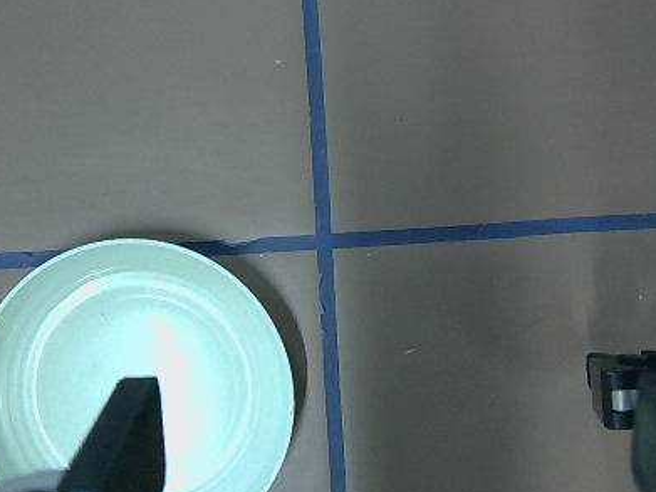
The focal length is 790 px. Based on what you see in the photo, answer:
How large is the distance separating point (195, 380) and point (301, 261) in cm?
10.1

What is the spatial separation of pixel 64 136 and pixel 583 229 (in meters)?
0.335

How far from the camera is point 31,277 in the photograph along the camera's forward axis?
0.479m

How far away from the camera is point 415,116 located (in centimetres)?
49.3

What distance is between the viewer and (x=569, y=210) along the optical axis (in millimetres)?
495

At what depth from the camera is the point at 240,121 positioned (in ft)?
1.624

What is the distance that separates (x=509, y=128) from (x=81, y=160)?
0.893ft

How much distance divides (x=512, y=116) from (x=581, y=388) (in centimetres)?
17.9

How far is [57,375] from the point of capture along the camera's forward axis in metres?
0.504

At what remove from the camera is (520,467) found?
1.672 feet

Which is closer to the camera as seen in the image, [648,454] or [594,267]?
[648,454]

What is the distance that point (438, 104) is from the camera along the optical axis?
0.491 meters

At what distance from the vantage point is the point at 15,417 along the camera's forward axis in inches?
19.73

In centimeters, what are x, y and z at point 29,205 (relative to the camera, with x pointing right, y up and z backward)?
(-19.0, 2.6, -50.2)

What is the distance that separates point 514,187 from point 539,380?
0.409 feet

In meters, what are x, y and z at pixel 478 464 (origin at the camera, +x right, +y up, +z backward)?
(0.097, -0.140, -0.510)

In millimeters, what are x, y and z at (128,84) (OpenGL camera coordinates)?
(-127, 102, -495)

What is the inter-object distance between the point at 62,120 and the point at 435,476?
1.080 feet

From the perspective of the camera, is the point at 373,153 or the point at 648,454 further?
the point at 373,153

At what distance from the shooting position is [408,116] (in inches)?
19.39

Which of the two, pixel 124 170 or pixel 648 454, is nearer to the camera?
pixel 648 454
